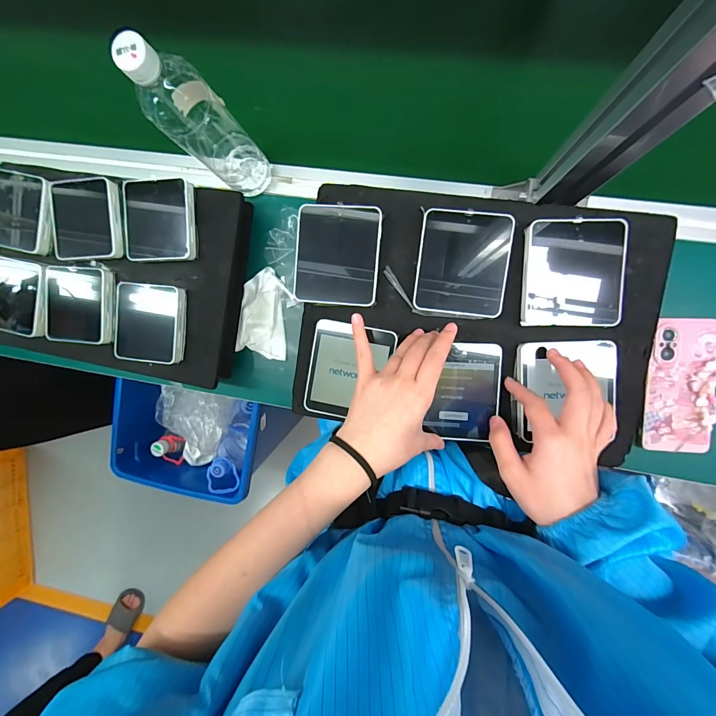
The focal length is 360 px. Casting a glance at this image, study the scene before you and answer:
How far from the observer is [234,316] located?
0.492 metres

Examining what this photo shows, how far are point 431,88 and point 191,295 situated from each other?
0.477 m

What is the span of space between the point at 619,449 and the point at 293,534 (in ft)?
1.072

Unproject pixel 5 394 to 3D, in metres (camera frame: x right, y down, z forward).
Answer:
(-0.833, 0.087, 0.839)

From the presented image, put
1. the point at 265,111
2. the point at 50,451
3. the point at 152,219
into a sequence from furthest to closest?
the point at 50,451 > the point at 265,111 > the point at 152,219

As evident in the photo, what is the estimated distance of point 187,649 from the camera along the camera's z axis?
0.247 m

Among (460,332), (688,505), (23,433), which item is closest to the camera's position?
(460,332)

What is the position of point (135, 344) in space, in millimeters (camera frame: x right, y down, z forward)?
(-286, -17, 456)

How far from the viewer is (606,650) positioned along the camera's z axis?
0.556 feet

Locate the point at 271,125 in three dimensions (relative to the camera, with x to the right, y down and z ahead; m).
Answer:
(-0.125, -0.334, 0.510)

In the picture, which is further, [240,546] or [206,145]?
[206,145]

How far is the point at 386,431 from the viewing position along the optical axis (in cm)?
29.3

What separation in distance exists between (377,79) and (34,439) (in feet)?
3.975

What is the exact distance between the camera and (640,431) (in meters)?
0.452

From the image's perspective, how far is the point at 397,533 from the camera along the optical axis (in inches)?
10.80

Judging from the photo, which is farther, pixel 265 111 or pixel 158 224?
pixel 265 111

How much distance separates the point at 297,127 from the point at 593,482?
573mm

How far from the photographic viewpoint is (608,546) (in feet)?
0.789

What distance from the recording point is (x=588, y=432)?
29.2cm

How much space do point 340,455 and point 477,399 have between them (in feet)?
0.496

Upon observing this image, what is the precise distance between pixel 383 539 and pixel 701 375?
1.491ft

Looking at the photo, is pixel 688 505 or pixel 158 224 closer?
pixel 158 224

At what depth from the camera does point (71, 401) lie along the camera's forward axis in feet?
3.550
